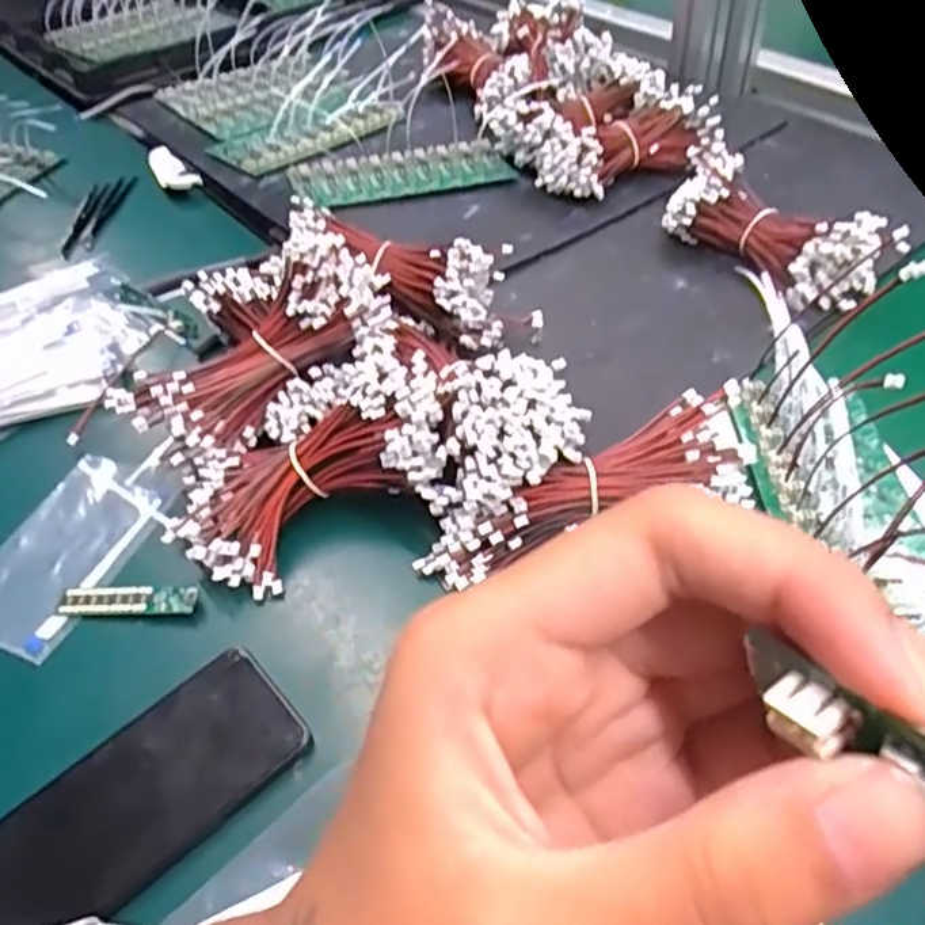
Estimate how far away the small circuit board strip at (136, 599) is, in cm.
43.1
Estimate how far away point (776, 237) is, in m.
0.557
